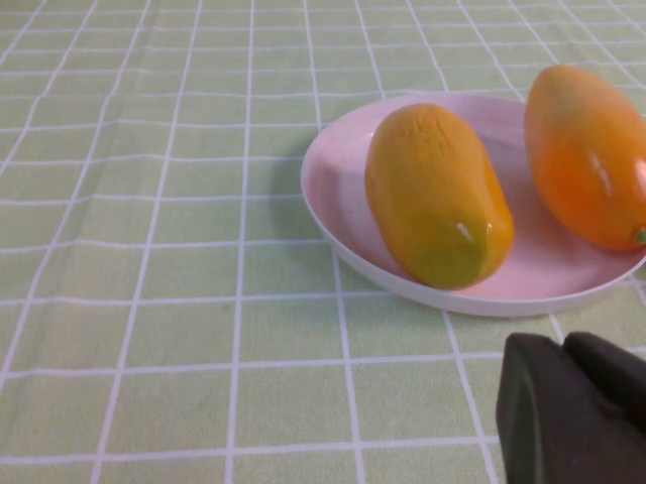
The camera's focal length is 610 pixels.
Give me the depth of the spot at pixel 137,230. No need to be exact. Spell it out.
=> Thirty-two centimetres
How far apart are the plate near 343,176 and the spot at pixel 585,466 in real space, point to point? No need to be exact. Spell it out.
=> Twenty-nine centimetres
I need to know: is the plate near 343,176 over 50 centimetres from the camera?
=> No
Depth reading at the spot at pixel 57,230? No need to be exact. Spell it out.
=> Thirty-two centimetres
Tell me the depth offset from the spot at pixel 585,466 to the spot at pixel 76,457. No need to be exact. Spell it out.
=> Sixteen centimetres
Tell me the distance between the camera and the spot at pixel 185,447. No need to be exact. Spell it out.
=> Twenty-three centimetres
